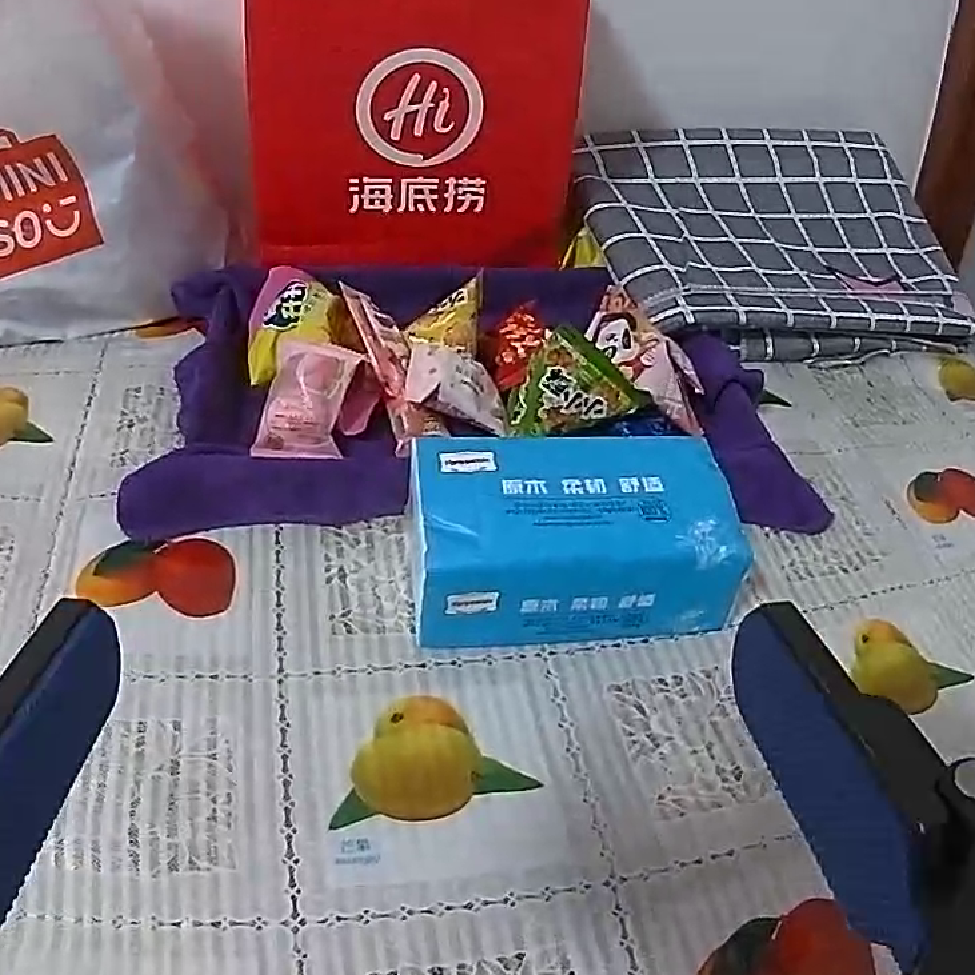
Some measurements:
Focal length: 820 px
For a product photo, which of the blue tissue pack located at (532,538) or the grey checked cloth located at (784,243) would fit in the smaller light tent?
the blue tissue pack
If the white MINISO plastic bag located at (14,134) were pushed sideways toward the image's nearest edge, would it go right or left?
left
